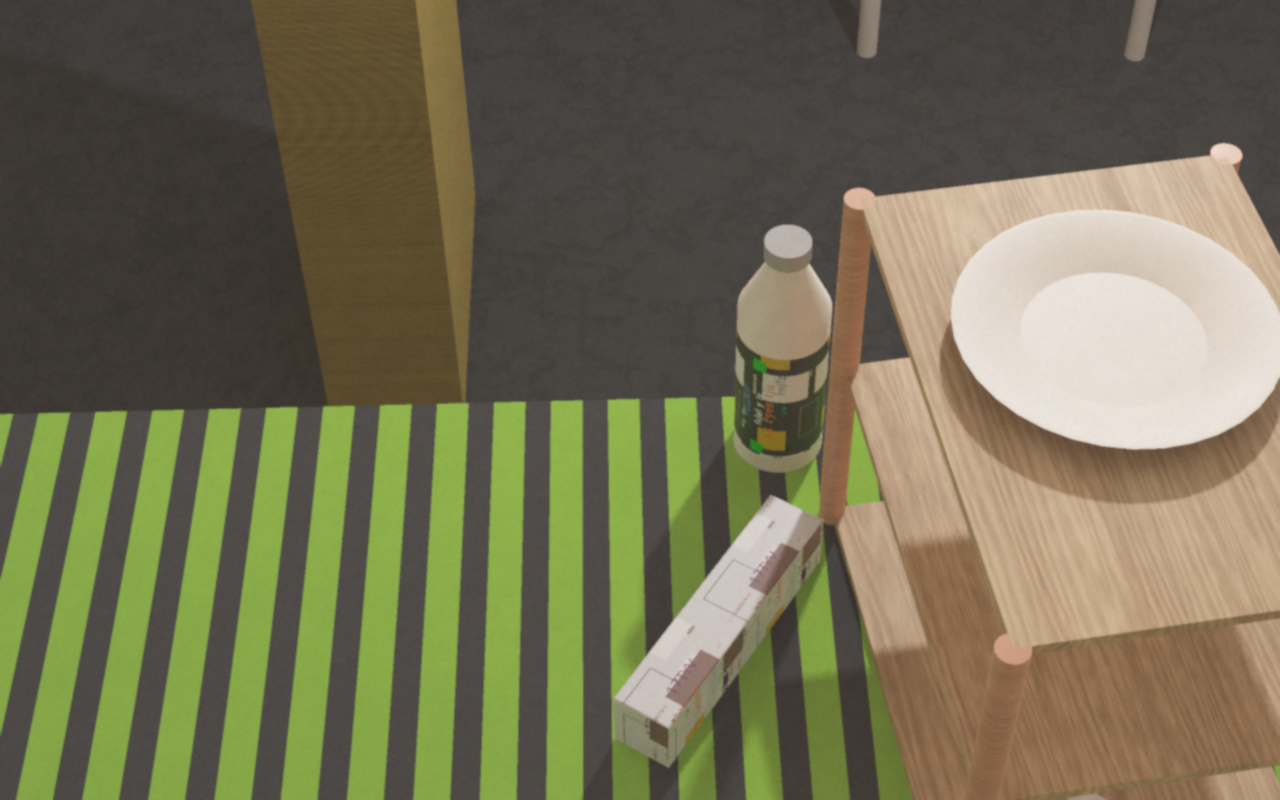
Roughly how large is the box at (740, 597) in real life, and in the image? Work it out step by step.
True span ≈ 19.3 cm
Opposite edges: (631, 746), (804, 511)
Span in pixels = sqrt((804 - 631)^2 + (746 - 511)^2) = 292 px
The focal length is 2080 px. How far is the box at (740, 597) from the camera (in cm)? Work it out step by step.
Depth = focal length * true span / span in pixels = 2080 * 19.3 / 292 = 137.5 cm
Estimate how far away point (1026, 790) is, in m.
1.091
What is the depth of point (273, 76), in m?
2.115
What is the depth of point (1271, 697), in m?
1.127
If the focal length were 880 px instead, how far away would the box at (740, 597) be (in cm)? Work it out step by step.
Depth = focal length * true span / span in pixels = 880 * 19.3 / 292 = 58.2 cm
